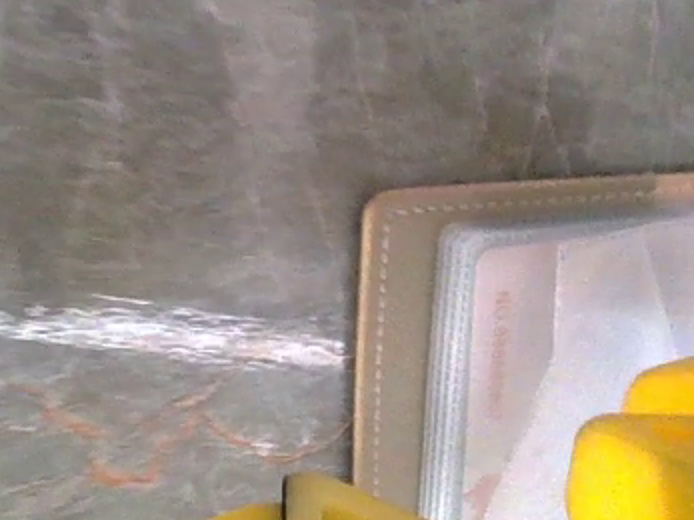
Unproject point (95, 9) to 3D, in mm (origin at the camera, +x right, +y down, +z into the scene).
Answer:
(-40, -39, 119)

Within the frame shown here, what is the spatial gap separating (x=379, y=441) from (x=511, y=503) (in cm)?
3.7

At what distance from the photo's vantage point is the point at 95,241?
0.131 m

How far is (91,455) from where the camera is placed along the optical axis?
0.145 m

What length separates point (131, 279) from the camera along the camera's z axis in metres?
0.135

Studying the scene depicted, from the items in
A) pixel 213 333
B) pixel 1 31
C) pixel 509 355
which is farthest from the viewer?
pixel 509 355

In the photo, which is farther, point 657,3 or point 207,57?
point 657,3

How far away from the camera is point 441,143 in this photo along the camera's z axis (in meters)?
0.145

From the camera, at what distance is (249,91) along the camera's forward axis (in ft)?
0.429

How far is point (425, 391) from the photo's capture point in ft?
0.532

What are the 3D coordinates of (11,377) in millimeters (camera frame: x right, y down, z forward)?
(-59, 21, 135)

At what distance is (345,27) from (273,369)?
6.4 centimetres

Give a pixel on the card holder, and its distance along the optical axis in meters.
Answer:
[395,351], 0.157 meters

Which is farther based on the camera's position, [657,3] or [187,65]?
[657,3]

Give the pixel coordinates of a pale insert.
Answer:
(535, 337)

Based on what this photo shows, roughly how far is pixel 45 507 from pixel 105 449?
0.053ft

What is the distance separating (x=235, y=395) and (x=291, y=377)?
1.1cm

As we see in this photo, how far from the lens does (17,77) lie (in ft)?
0.389

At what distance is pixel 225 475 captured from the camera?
155 millimetres
